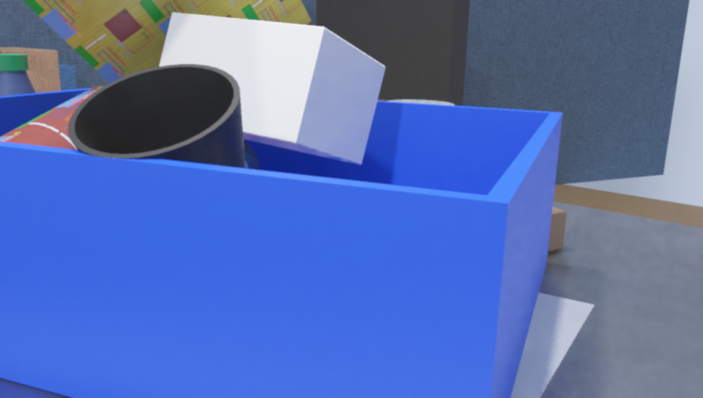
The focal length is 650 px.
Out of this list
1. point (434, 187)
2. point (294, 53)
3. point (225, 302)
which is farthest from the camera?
point (434, 187)

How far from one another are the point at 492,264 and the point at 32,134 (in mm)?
313

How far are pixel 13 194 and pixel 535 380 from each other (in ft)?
0.893

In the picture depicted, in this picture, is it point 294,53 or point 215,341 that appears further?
point 294,53

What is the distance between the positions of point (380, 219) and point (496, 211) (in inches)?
1.65

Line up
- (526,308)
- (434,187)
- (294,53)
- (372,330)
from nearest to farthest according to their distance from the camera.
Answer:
1. (372,330)
2. (526,308)
3. (294,53)
4. (434,187)

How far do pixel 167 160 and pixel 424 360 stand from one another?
0.132m

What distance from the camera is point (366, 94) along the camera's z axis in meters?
0.460

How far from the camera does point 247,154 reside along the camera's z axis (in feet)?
1.576

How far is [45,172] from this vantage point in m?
0.286

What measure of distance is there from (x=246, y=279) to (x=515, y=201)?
0.359ft

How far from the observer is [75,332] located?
301mm

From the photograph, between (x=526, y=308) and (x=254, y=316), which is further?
(x=526, y=308)

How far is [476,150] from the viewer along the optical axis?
50.9 centimetres

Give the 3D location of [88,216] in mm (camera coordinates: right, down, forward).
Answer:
(-115, 8, 283)

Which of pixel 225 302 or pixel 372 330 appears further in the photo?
pixel 225 302

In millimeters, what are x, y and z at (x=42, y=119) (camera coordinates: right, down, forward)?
(-201, -51, 421)

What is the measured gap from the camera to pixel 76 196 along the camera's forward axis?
0.926 ft

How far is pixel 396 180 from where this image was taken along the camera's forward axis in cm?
53.8

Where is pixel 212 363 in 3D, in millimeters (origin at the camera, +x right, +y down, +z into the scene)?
(-59, 70, 276)

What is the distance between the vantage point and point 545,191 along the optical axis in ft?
1.296

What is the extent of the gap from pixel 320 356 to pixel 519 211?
0.097 meters

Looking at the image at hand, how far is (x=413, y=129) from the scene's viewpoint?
52.4 cm
